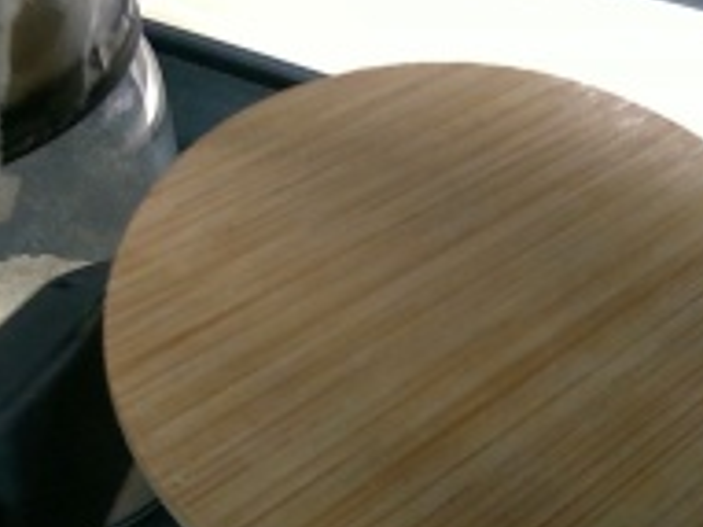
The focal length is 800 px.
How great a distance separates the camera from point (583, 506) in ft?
0.17

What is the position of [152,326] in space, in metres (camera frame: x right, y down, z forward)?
(-0.015, 0.005, 0.062)

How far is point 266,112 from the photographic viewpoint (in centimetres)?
7.8

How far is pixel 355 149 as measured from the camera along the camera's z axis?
0.246ft

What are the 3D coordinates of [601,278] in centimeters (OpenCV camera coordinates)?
(2.1, 0.1, 6.5)

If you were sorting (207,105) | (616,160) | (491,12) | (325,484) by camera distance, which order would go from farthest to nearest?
(491,12) > (207,105) > (616,160) > (325,484)

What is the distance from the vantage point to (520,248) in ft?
0.22

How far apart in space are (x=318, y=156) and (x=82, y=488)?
0.125ft

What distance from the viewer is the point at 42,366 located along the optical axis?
0.228 ft

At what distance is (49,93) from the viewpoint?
8.5cm

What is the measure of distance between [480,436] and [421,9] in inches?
10.41

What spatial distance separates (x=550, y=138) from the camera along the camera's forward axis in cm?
7.6

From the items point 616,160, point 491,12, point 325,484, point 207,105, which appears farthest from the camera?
point 491,12

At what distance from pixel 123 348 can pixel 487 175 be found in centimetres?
3.5

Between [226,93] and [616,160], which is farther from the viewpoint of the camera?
[226,93]

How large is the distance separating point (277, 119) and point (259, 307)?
2.2 centimetres

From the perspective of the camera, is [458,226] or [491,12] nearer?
[458,226]

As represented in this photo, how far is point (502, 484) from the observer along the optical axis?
54 millimetres

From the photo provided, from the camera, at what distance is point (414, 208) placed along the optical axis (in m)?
0.07

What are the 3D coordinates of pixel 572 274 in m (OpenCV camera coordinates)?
(0.018, 0.001, 0.065)

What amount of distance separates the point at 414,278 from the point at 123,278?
0.078 feet

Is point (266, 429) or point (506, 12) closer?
point (266, 429)

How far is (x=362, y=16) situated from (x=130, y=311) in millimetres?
249
